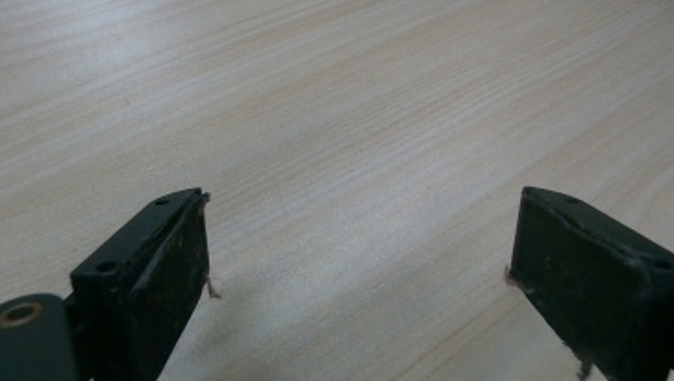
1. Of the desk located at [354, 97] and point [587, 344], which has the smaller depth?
point [587, 344]
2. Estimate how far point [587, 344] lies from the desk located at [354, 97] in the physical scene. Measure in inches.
4.4 inches
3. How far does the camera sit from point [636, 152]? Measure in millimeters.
155 millimeters
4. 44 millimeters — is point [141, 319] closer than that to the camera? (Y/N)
N
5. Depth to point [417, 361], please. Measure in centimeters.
11.1 centimeters
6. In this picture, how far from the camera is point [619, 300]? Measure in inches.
2.6 inches
